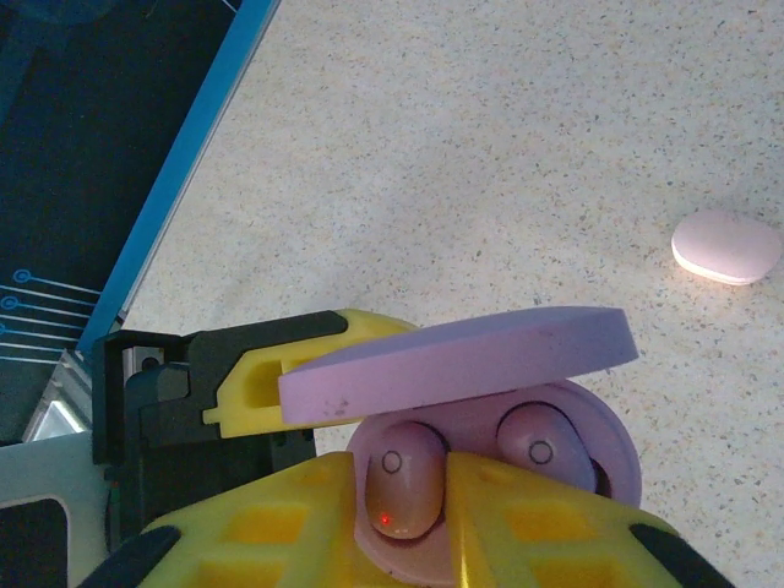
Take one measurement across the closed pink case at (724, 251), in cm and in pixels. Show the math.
Physical size: about 4.3 cm
Edge pixels: (717, 280), (735, 215)
Size in pixels = sqrt((735 - 717)^2 + (280 - 215)^2) = 67 px
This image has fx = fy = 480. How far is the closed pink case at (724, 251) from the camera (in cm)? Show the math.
Distance = focal length * physical size / size in pixels = 480 * 4.3 / 67 = 30.8 cm
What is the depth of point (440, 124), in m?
0.448
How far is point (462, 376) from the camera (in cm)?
6.4
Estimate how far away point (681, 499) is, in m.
0.303
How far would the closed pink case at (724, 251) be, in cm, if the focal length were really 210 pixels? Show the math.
Distance = focal length * physical size / size in pixels = 210 * 4.3 / 67 = 13.5 cm
